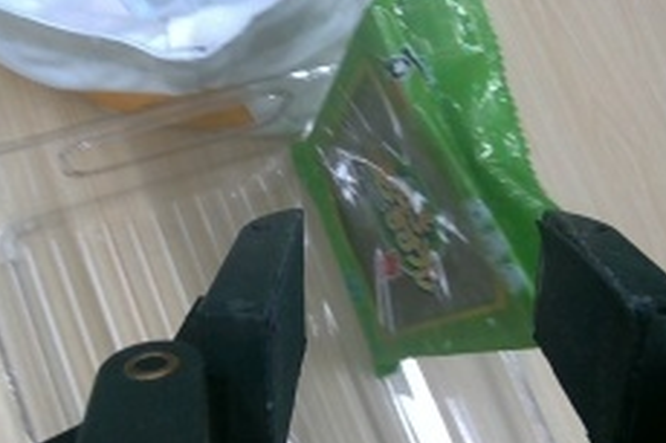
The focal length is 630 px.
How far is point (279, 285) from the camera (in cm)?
8.1
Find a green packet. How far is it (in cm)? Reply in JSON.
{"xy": [412, 154], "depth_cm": 18.9}
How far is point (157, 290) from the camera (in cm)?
27.1
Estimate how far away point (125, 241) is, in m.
0.272
